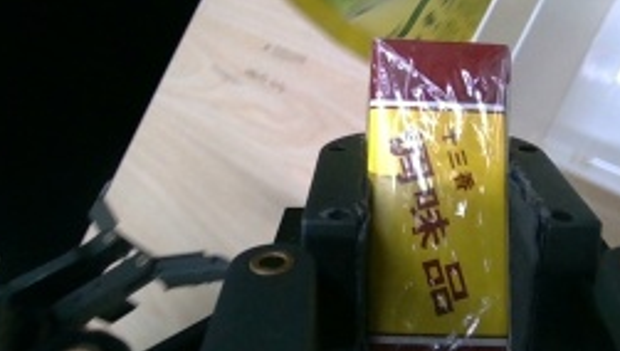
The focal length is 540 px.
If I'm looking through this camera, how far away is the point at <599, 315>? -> 6.9 centimetres
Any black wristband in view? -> no
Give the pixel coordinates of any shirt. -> I can't find the shirt in this picture.
